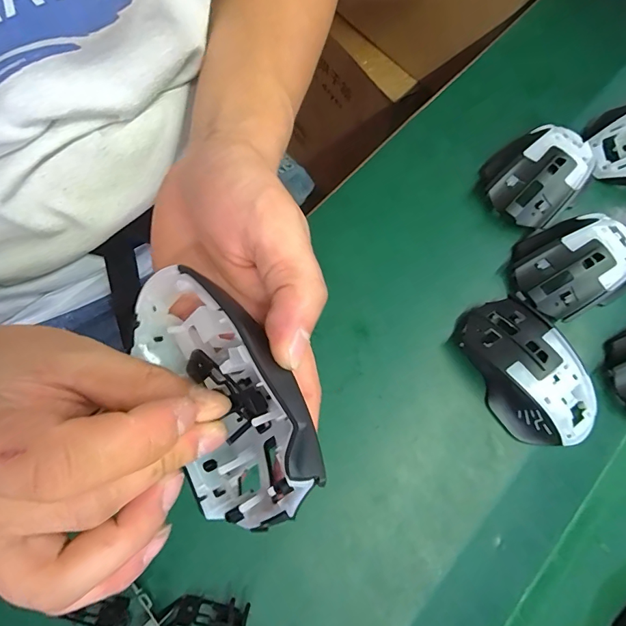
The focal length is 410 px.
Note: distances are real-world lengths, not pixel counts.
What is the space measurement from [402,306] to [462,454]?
0.120 meters

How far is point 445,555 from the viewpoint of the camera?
0.281 m

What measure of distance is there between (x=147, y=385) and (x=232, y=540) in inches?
6.15

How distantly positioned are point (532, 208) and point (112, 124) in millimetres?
321

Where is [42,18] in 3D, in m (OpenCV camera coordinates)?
(-0.134, -0.145, 0.203)

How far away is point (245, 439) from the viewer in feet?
0.637

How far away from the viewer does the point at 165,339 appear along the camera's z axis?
0.659 ft

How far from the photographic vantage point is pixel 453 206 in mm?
363

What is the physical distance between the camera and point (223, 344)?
20.0cm

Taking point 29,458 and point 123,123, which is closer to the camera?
point 29,458

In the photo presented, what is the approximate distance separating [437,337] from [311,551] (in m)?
0.180

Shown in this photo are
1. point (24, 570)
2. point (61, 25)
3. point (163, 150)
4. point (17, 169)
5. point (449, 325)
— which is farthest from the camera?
point (449, 325)

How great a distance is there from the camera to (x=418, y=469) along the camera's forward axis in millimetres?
298

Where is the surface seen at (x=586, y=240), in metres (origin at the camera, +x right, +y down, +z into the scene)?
(0.210, -0.055, 0.316)

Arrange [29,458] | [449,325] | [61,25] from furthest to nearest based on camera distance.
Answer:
[449,325], [61,25], [29,458]

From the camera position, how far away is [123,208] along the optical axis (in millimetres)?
298

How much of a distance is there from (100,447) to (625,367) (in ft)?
1.152

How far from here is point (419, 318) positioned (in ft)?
1.097

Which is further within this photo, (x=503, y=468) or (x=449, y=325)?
(x=449, y=325)

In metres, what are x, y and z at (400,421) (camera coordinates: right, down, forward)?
(0.065, 0.081, 0.308)

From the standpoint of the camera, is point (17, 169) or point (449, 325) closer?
point (17, 169)

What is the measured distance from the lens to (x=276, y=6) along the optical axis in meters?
0.263

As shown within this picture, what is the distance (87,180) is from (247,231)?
17.4 cm
